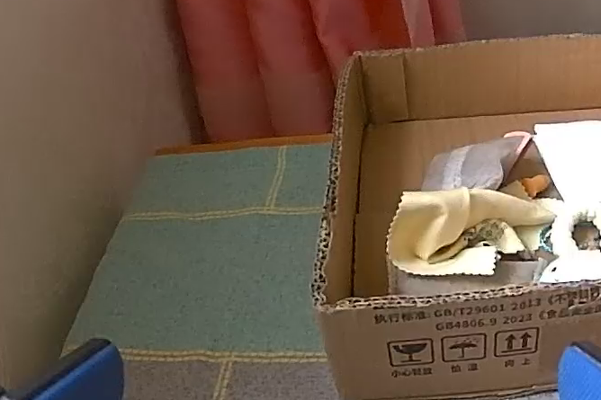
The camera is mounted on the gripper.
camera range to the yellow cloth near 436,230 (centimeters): 34.3
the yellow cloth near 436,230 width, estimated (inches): 1.7
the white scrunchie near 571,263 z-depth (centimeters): 34.2
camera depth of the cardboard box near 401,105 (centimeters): 49.4
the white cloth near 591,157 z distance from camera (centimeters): 42.5
